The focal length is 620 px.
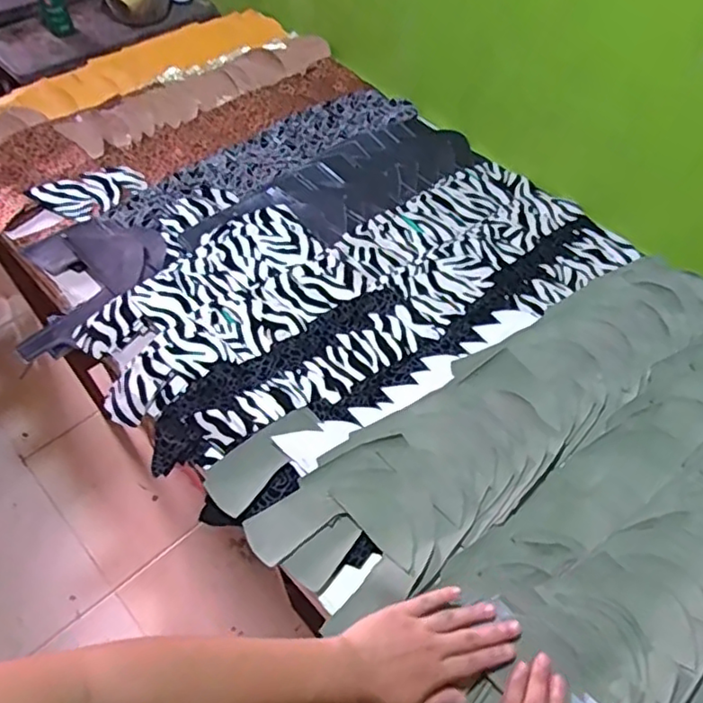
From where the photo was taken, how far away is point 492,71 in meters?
0.888

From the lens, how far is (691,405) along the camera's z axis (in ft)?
2.180

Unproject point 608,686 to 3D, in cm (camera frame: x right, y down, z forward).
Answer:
(21.3, 27.7, 49.1)

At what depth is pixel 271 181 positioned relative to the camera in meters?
0.891

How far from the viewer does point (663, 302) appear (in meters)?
0.748

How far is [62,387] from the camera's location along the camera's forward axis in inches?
63.85

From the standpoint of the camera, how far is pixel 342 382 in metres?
0.692

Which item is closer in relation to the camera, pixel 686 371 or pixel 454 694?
pixel 454 694

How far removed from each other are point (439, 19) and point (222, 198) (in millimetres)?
410

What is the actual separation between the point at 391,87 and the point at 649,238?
49.2cm

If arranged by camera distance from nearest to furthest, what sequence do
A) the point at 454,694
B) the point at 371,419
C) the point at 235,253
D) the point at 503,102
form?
the point at 454,694, the point at 371,419, the point at 235,253, the point at 503,102

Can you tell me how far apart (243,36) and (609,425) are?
3.159 feet

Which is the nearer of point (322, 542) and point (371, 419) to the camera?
point (322, 542)

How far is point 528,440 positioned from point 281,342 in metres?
0.298

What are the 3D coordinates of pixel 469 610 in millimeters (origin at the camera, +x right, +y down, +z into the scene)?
(103, 224, 522)

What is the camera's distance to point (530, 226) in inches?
33.33

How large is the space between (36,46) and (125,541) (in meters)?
1.027

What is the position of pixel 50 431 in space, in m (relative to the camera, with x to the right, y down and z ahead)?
(-0.738, 0.200, 1.568)

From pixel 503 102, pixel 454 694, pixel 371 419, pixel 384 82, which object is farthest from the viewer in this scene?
pixel 384 82

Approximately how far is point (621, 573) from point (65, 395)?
4.701 ft

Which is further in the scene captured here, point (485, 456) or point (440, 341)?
point (440, 341)

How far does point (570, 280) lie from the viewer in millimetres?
781

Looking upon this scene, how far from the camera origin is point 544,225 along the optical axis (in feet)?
2.787
